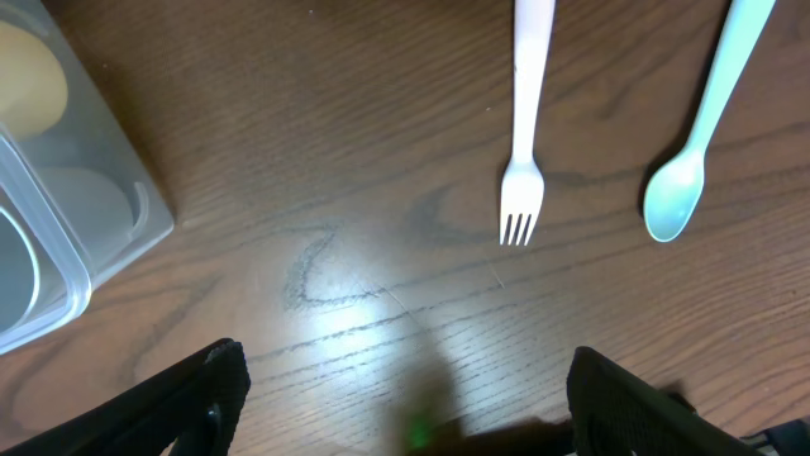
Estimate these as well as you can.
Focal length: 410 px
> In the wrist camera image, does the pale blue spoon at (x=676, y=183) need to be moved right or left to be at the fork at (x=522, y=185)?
Left.
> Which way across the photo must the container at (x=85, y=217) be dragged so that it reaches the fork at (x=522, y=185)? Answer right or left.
Right.
